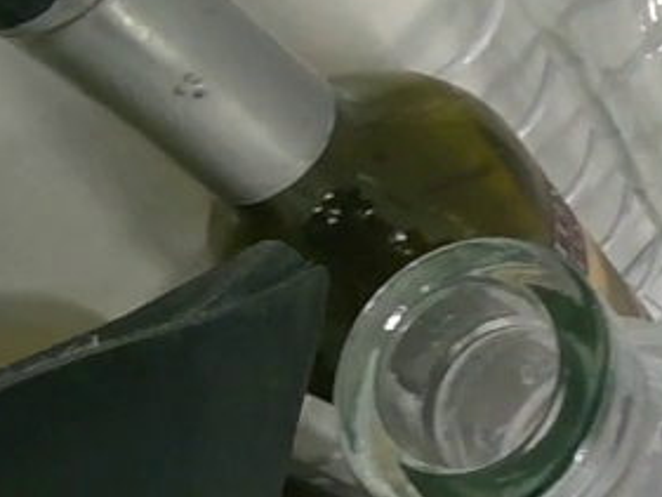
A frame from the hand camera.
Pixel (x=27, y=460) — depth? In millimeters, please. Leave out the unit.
82
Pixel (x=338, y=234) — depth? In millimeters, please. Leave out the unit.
196
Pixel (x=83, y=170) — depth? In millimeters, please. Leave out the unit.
235
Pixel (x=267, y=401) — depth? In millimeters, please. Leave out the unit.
133
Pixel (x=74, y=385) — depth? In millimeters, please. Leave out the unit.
96
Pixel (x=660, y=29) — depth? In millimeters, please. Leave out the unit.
232
